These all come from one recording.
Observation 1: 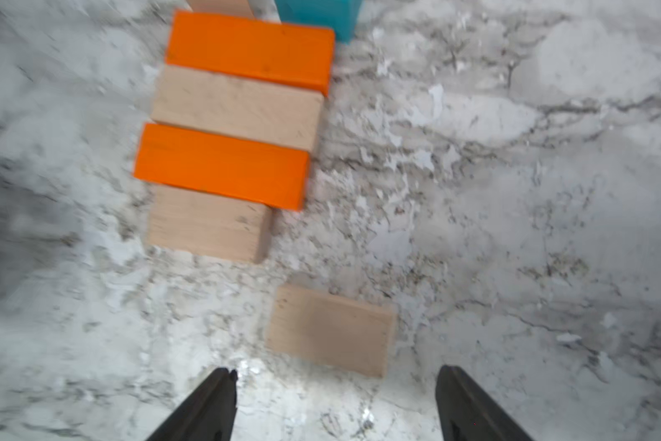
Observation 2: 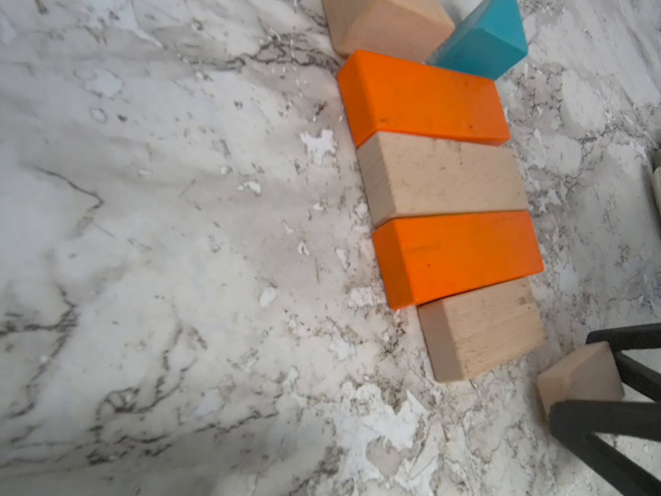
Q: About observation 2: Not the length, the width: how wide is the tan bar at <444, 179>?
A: 1.2 in
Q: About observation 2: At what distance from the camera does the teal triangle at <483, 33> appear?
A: 6.7 in
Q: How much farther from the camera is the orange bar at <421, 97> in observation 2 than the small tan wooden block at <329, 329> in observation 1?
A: 1.0 in
